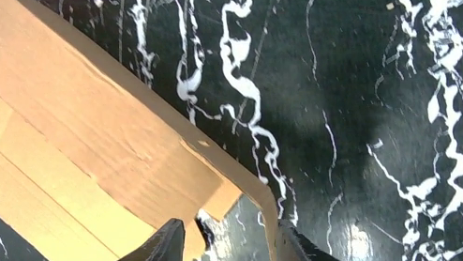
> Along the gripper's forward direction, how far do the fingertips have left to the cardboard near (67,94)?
8.9 cm ahead.
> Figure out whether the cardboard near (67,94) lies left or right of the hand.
Easy: left.
